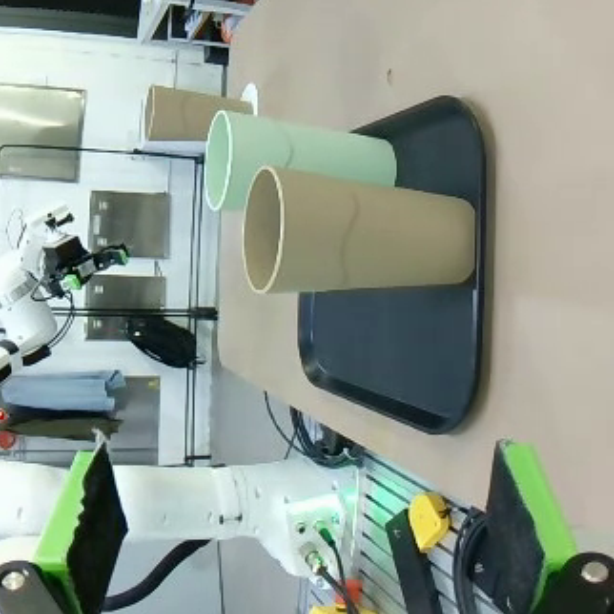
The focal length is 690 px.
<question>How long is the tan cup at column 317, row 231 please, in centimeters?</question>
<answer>about 17 cm</answer>
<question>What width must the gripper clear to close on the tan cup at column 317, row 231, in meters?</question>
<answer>about 0.07 m</answer>
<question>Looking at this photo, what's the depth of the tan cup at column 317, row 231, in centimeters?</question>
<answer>about 43 cm</answer>
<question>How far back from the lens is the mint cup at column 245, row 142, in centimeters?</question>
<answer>about 55 cm</answer>
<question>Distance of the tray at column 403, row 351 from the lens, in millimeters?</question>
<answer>about 593 mm</answer>
